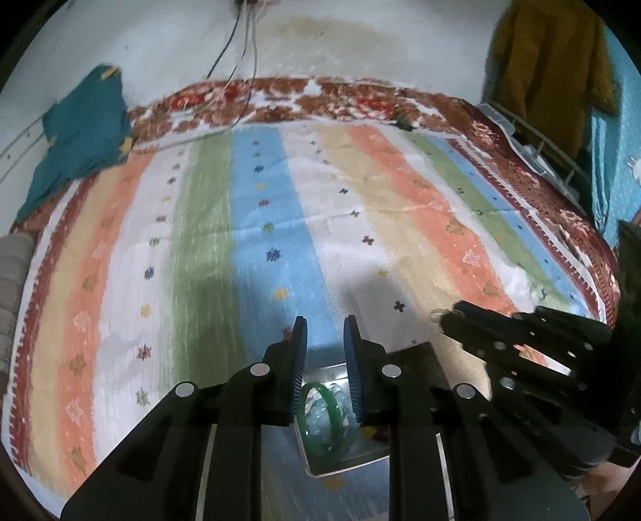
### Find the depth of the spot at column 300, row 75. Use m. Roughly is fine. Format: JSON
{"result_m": 0.73}

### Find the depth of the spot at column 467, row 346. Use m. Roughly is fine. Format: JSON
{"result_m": 0.13}

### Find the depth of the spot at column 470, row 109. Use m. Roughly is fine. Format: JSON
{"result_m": 0.84}

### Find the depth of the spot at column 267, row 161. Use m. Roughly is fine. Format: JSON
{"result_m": 0.48}

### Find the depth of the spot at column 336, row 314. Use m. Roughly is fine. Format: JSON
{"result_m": 0.29}

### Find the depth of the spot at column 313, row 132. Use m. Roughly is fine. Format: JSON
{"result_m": 0.60}

